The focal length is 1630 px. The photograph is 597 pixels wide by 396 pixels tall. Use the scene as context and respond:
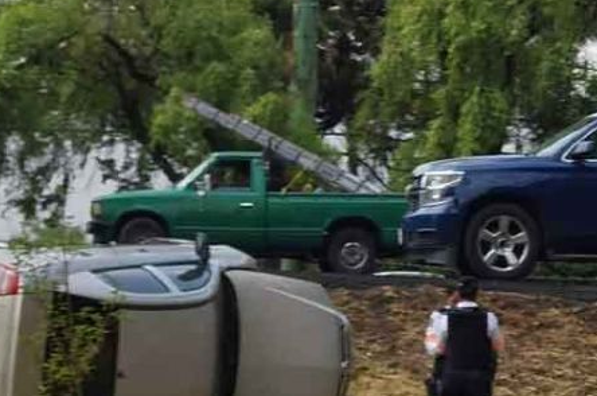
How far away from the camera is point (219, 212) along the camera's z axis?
21740mm

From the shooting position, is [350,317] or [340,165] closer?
[350,317]

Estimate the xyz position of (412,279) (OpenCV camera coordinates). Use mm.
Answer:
(1197, 857, 17144)

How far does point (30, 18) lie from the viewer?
28.5 m

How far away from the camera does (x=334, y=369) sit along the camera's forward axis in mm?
12263

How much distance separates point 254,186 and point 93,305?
11.2m

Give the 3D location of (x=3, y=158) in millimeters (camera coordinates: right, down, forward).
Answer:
(-5321, -716, 29388)

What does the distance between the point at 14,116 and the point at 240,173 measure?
311 inches

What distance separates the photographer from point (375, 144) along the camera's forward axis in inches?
1117

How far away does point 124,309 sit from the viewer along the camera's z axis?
10.9 metres

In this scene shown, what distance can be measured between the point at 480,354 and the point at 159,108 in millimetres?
17476

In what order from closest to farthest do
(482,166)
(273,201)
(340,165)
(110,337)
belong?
(110,337), (482,166), (273,201), (340,165)

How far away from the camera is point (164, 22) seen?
28.5 meters

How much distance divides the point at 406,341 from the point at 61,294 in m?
5.29

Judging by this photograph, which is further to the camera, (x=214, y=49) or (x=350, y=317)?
(x=214, y=49)

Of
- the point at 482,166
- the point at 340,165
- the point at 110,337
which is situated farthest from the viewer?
the point at 340,165

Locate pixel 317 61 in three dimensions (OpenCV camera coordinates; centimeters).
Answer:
(39, -274, 3258)

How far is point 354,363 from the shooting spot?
14013 mm

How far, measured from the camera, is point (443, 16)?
23.8 metres

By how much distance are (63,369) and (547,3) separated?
48.7ft

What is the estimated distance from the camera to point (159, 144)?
28427 mm

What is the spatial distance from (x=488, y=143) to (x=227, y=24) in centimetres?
636

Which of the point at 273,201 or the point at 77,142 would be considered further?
the point at 77,142
